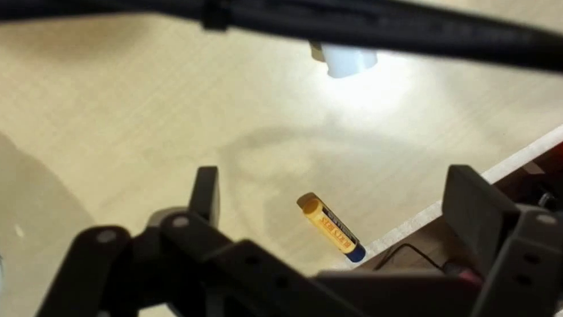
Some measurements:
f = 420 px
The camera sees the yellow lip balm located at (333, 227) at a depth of 32.4 cm.
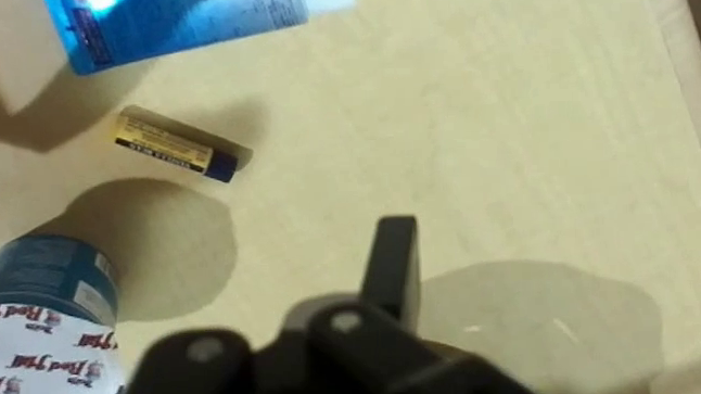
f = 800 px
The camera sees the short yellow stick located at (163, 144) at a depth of 44.9 cm.
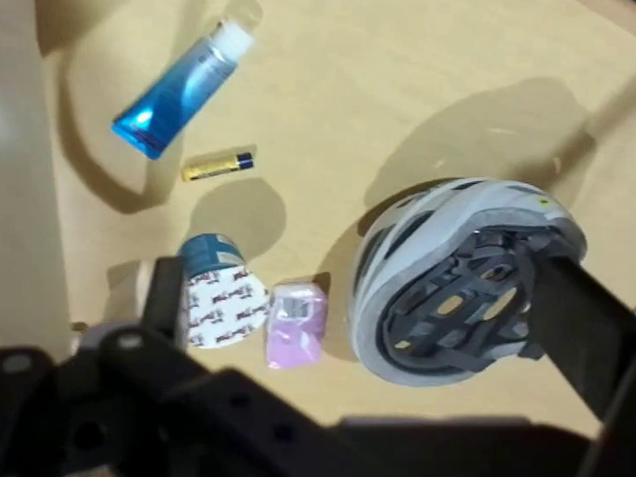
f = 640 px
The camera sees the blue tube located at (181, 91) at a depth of 54.3 cm.
